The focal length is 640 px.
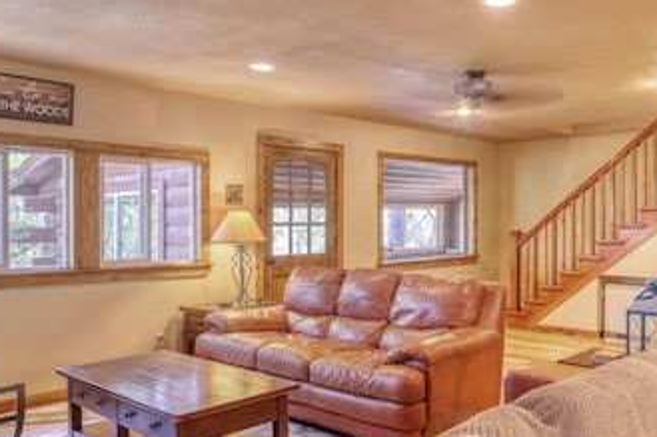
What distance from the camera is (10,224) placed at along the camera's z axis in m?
4.56

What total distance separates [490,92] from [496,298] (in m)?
1.59

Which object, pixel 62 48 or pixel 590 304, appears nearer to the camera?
pixel 62 48

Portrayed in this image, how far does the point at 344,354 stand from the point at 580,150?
484 centimetres

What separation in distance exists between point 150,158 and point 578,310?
15.0ft

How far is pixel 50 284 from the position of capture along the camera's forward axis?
15.2ft

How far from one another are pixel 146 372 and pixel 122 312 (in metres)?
1.59

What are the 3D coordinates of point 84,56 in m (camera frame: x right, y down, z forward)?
(-1.55, -1.04, 4.27)

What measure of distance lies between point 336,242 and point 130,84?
248 centimetres

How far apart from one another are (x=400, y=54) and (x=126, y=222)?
2.60 metres

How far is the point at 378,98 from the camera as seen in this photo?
550 cm

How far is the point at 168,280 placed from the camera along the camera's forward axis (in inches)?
207

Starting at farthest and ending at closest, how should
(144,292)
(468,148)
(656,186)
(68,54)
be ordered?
(468,148)
(656,186)
(144,292)
(68,54)

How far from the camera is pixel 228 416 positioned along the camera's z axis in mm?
2964

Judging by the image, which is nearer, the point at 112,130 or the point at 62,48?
the point at 62,48

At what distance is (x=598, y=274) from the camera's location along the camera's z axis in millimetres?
6463

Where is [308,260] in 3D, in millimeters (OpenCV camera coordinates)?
(-175, 406, 6234)

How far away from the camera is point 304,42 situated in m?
3.83

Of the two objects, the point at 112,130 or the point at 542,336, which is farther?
the point at 542,336

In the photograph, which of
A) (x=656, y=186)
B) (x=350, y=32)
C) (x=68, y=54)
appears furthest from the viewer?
(x=656, y=186)

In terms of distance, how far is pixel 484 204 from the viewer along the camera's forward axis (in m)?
7.98

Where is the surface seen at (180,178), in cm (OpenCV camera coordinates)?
(-120, -33, 543)

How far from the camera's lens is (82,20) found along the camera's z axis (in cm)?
352
